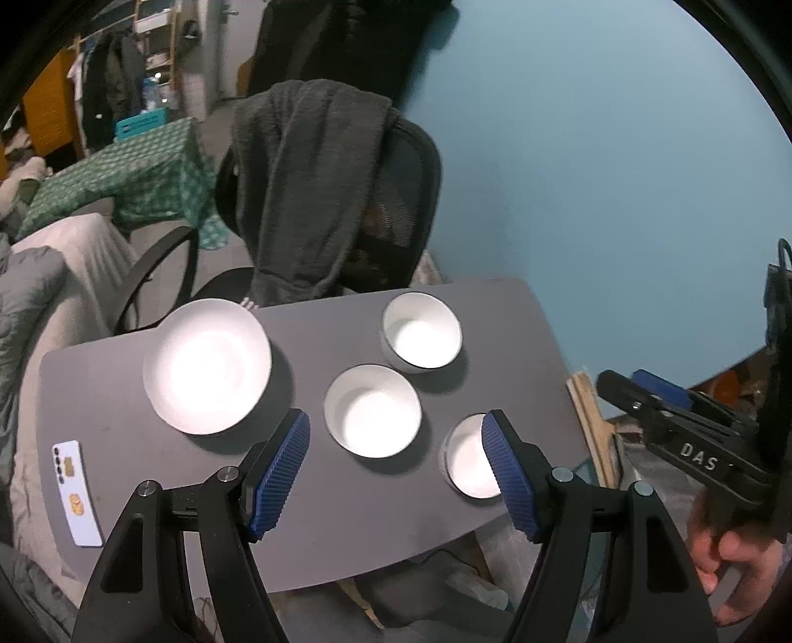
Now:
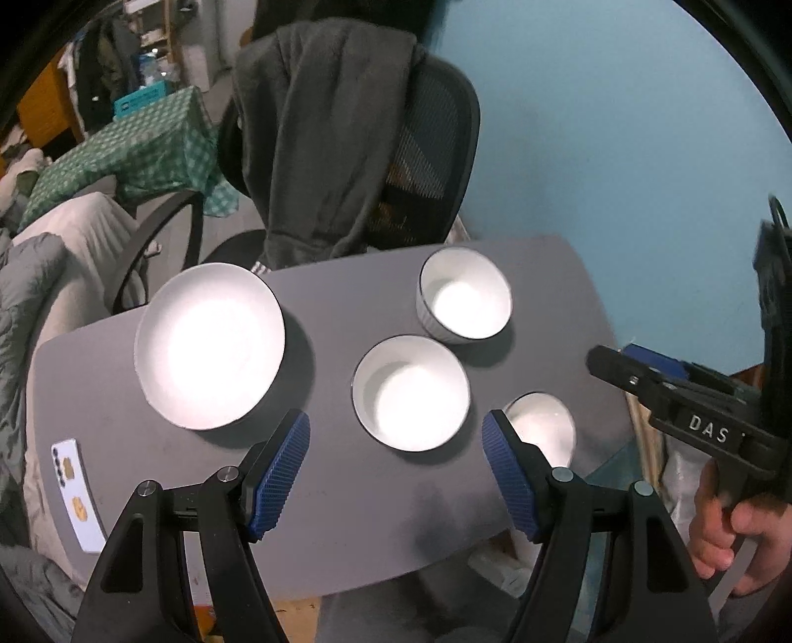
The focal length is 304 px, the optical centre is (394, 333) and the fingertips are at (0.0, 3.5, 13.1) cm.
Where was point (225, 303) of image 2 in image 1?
[222, 334]
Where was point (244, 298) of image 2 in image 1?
[238, 330]
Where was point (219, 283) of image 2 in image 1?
[217, 316]
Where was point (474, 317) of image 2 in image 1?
[429, 350]
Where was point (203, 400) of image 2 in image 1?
[200, 411]
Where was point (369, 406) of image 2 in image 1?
[338, 423]
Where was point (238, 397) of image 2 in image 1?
[230, 409]
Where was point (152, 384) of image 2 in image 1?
[157, 395]
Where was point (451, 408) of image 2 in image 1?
[405, 426]
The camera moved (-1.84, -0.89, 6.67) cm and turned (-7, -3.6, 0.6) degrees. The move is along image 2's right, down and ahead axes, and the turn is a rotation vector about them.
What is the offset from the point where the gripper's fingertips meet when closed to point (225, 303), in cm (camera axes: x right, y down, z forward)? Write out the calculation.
Match in image 1: (222, 334)
Lens distortion: too large to triangulate
Depth ≈ 28.9 cm
Right of the camera ≈ -18.1 cm
Down from the camera ≈ -3.2 cm
Offset = (right, down, depth) - fingertips = (-18.1, -3.2, 28.9) - (0.0, 3.5, 13.1) = (-18.1, -6.7, 15.8) cm
Between the fingers? no
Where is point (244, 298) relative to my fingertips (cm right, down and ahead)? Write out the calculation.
Match in image 1: (238, 330)
Lens distortion: too large to triangulate
Depth ≈ 29.0 cm
Right of the camera ≈ -15.7 cm
Down from the camera ≈ -3.7 cm
Offset = (right, down, depth) - fingertips = (-15.7, -3.7, 29.0) - (0.0, 3.5, 13.1) = (-15.7, -7.2, 15.9) cm
Between the fingers? no
